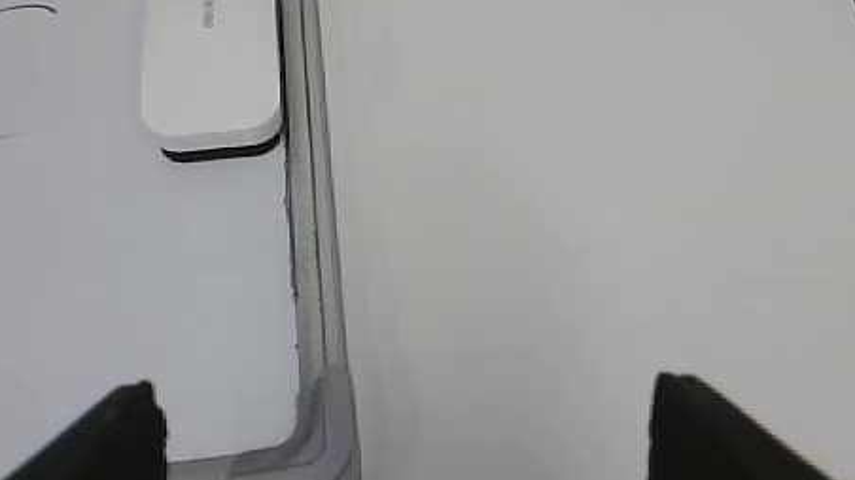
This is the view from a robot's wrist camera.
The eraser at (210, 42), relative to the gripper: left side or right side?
left
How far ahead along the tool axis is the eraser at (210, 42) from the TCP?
328 mm
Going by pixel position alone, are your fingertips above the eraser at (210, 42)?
no
